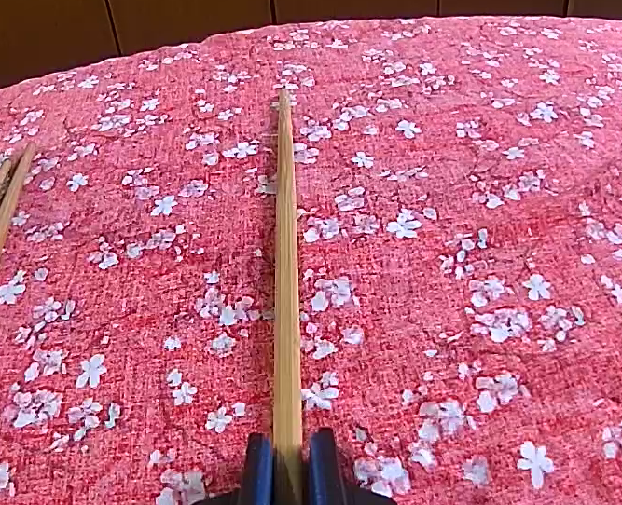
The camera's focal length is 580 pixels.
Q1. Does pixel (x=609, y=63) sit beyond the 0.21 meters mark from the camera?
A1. Yep.

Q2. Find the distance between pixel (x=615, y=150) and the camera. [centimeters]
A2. That's 21.2 centimeters.

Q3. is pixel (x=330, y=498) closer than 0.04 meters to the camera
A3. Nope.

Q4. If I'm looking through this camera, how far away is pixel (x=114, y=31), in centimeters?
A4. Approximately 123.3 centimeters.

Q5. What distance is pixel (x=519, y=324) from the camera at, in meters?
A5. The depth is 0.149 meters.

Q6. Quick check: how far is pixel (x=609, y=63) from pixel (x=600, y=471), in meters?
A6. About 0.241 meters, straight-line.

